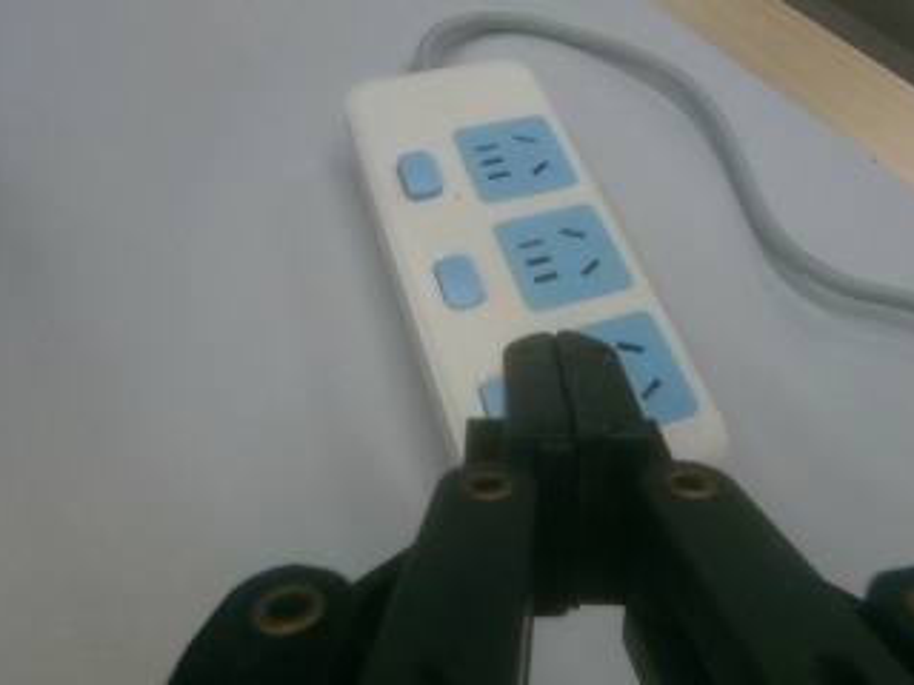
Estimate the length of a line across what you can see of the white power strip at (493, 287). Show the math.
Real size ≈ 7.3 cm
Edges: (407, 317), (627, 243)
Apparent size = √((627 - 407)² + (317 - 243)²) = 232 px
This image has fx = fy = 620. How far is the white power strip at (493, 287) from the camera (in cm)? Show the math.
Depth = focal length × real size / apparent size = 620 × 7.3 / 232 = 19.5 cm
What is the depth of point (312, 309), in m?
0.207
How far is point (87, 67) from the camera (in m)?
0.253
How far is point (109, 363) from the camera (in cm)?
19.2
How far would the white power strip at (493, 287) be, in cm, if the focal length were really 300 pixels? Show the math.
Depth = focal length × real size / apparent size = 300 × 7.3 / 232 = 9.4 cm
